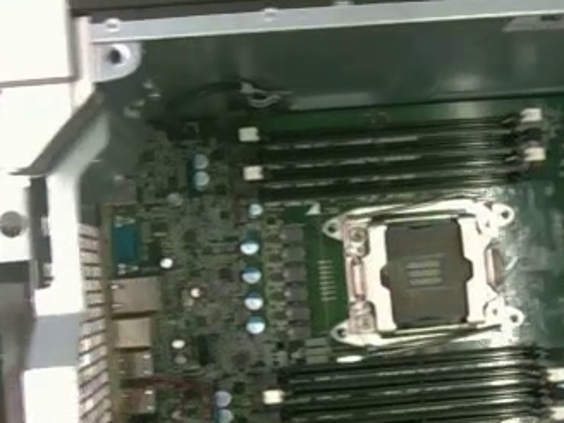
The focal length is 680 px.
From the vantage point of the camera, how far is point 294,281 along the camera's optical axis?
1.165 feet

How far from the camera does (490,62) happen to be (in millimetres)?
312

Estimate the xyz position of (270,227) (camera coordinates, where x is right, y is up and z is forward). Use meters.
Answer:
(-0.006, -0.009, 0.361)

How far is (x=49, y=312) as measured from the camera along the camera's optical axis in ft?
0.720

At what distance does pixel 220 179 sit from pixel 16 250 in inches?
6.06

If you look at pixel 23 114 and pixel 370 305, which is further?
pixel 370 305

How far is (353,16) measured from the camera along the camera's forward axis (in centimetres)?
22.1

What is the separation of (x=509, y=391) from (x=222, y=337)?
15.5 cm

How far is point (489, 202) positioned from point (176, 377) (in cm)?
19.1

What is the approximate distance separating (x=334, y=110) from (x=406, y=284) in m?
0.099

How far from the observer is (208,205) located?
1.185 feet

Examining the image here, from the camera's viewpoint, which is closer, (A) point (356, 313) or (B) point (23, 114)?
(B) point (23, 114)

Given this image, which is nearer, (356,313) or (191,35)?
(191,35)

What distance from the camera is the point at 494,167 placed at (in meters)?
0.367

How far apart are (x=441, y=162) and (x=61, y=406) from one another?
0.240 meters

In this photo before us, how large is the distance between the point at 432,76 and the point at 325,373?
0.520 feet

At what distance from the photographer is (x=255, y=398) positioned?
0.348 m

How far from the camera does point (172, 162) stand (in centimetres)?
36.3

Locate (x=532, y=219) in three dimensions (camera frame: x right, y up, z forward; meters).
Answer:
(0.135, -0.005, 0.367)

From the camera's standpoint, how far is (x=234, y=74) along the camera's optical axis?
286 millimetres

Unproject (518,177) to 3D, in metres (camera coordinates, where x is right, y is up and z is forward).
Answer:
(0.127, 0.018, 0.368)
